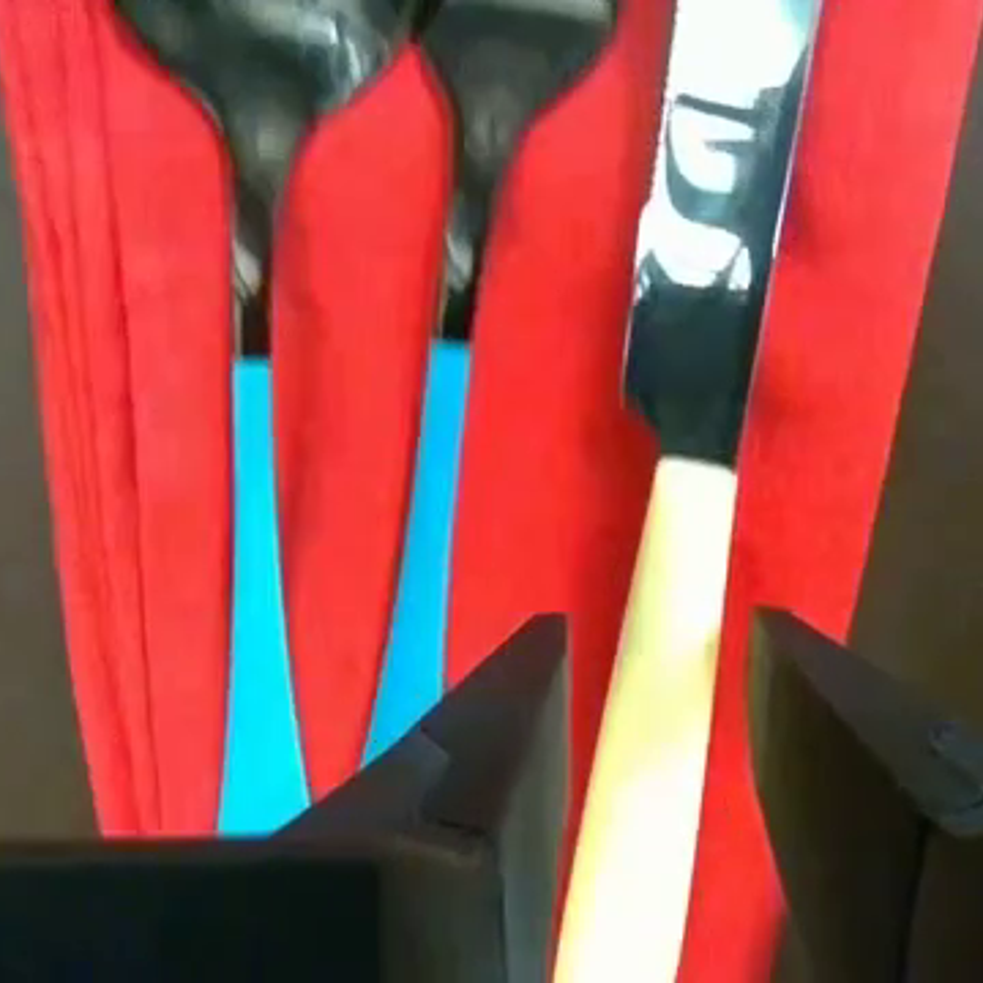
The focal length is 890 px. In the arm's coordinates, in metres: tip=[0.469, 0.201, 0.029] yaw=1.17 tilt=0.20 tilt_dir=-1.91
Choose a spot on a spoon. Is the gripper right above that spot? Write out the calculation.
Spoon: at (274, 58)
Going straight down, the gripper lands at: (663, 611)
Offset right in the picture ≈ -0.053 m
Offset up in the picture ≈ 0.068 m
Picture right, in the arm's axes = (cos(yaw), sin(yaw)) = (cos(1.17), sin(1.17)) = (0.390, 0.921)
Picture up, in the arm's axes = (-sin(yaw), cos(yaw)) = (-0.921, 0.390)
Move = offset right * picture right + offset up * picture up = -0.053 * (0.390, 0.921) + 0.068 * (-0.921, 0.390) = (-0.083, -0.022) m
Target = tip + move = (0.469, 0.201) + (-0.083, -0.022) = (0.386, 0.179) m
Length of the move = sqrt((-0.083)^2 + (-0.022)^2) = 0.086 m
Lined up (within 0.02 m)? 0.086 >= 0.02, so no
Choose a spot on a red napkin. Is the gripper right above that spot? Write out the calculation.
Red napkin: at (118, 154)
Going straight down, the gripper lands at: (663, 611)
Offset right in the picture ≈ -0.074 m
Offset up in the picture ≈ 0.057 m
Picture right, in the arm's axes = (cos(yaw), sin(yaw)) = (cos(1.17), sin(1.17)) = (0.390, 0.921)
Picture up, in the arm's axes = (-sin(yaw), cos(yaw)) = (-0.921, 0.390)
Move = offset right * picture right + offset up * picture up = -0.074 * (0.390, 0.921) + 0.057 * (-0.921, 0.390) = (-0.081, -0.046) m
Target = tip + move = (0.469, 0.201) + (-0.081, -0.046) = (0.388, 0.155) m
Length of the move = sqrt((-0.081)^2 + (-0.046)^2) = 0.093 m
Lined up (within 0.02 m)? 0.093 >= 0.02, so no
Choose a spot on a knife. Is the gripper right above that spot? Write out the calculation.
Knife: at (744, 42)
Going straight down, the gripper lands at: (663, 611)
Offset right in the picture ≈ 0.006 m
Offset up in the picture ≈ 0.069 m
Picture right, in the arm's axes = (cos(yaw), sin(yaw)) = (cos(1.17), sin(1.17)) = (0.390, 0.921)
Picture up, in the arm's axes = (-sin(yaw), cos(yaw)) = (-0.921, 0.390)
Move = offset right * picture right + offset up * picture up = 0.006 * (0.390, 0.921) + 0.069 * (-0.921, 0.390) = (-0.061, 0.032) m
Target = tip + move = (0.469, 0.201) + (-0.061, 0.032) = (0.408, 0.233) m
Length of the move = sqrt((-0.061)^2 + 0.032^2) = 0.069 m
Lined up (within 0.02 m)? 0.069 >= 0.02, so no
